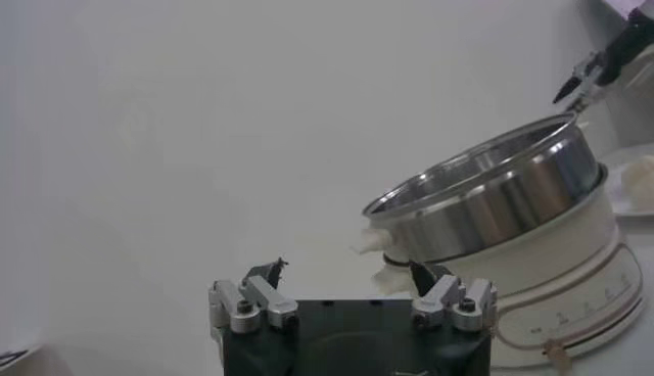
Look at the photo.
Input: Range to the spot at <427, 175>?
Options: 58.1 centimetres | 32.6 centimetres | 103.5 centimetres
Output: 58.1 centimetres
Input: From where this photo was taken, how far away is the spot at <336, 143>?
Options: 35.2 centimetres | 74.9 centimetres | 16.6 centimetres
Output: 74.9 centimetres
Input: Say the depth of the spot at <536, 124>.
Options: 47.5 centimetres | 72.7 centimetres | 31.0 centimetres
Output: 47.5 centimetres
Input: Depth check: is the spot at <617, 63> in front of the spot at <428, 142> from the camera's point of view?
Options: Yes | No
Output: Yes
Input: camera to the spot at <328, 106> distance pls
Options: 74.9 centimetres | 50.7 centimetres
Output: 74.9 centimetres
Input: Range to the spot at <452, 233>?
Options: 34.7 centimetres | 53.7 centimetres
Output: 34.7 centimetres
